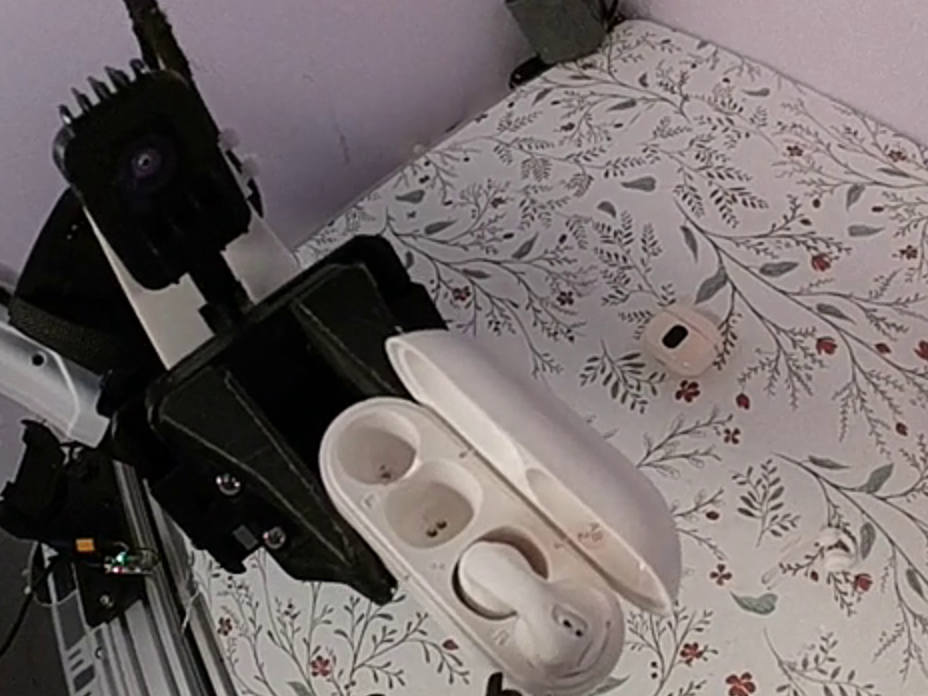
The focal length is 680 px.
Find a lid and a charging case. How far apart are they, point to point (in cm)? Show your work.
Lid: pixel (519, 425), depth ≈ 10.4 cm
Charging case: pixel (483, 459), depth ≈ 11.4 cm
Gap across the image ≈ 0.8 cm
Depth gap = 11.4 - 10.4 = 1.0 cm
Distance = √(gap across the image² + depth gap²) = √(0.8² + 1.0²) = 1.3 cm
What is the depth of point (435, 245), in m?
0.612
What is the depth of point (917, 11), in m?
0.379
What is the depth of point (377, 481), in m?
0.120
